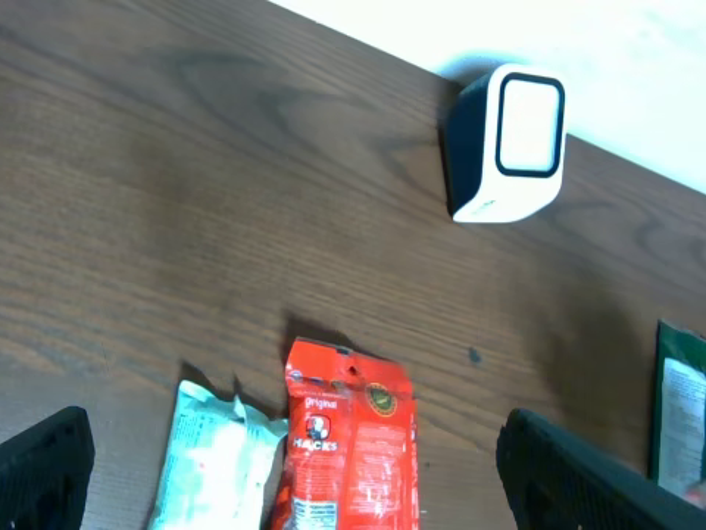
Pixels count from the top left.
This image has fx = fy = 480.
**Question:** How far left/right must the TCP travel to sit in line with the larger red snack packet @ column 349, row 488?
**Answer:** right: 1.6 inches

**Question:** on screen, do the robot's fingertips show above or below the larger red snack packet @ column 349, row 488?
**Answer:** above

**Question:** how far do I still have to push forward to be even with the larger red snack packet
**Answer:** 6.3 inches

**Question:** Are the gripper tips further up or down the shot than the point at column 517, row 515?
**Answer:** up

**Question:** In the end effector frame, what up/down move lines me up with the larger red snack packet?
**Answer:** down: 8.4 inches

